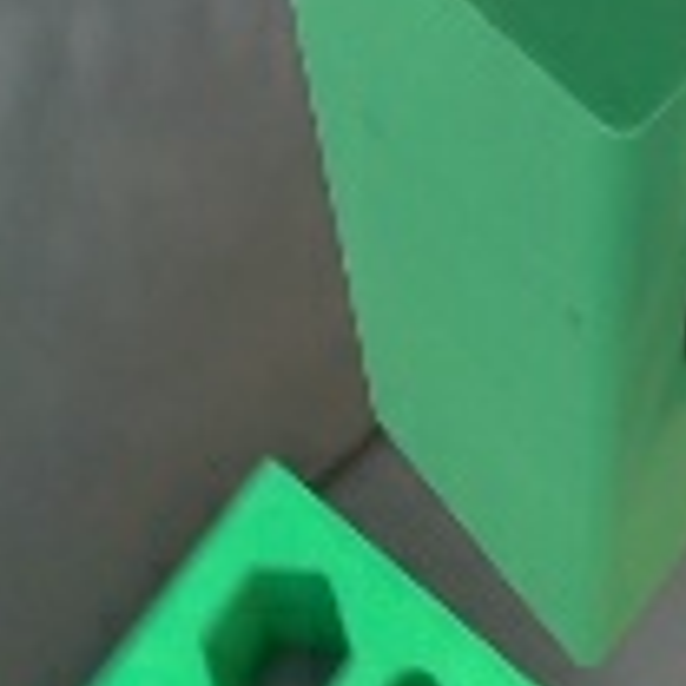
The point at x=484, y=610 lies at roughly 16.6 in from the camera.
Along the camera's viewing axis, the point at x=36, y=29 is 16.1 in out.
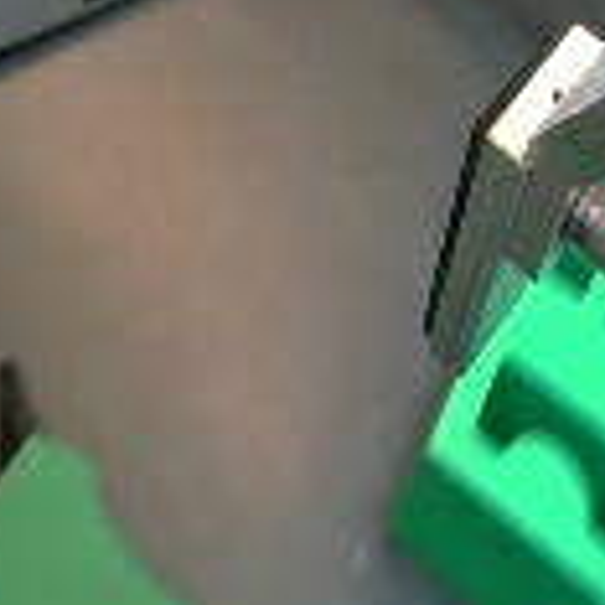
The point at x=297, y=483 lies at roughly 13.5 in from the camera.
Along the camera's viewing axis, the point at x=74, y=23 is 17.5 in out.
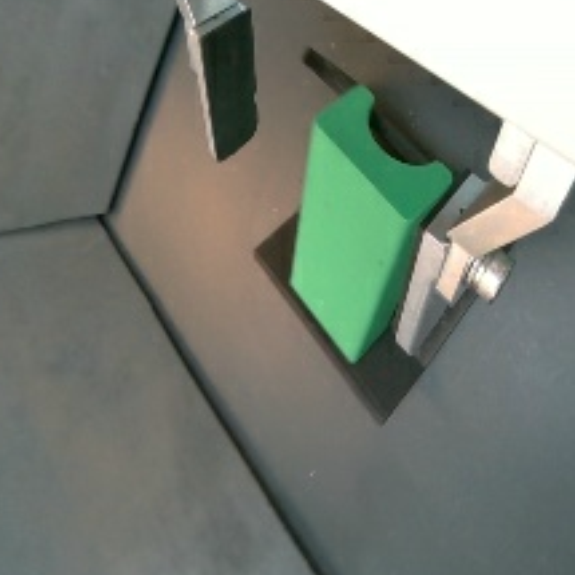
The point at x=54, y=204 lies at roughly 16.0 in from the camera.
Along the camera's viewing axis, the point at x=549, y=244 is 8.8 in out.
